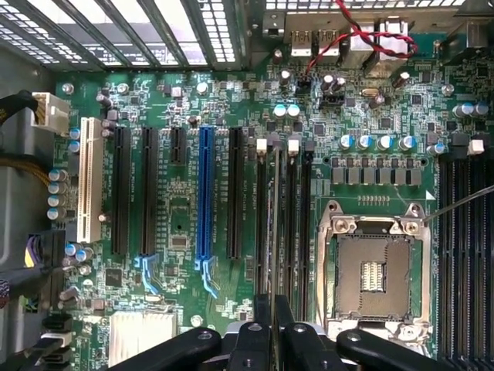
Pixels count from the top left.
Write the position of the empty processor socket relative to the camera as x, y, z, in centimeters, using the axes x right, y up, z backward.

(8.8, -5.7, -20.8)

Determine the 3D coordinates of the ram in the camera frame, defined as x right, y up, z backward, and express them in centimeters.

(2.0, -2.4, -20.9)

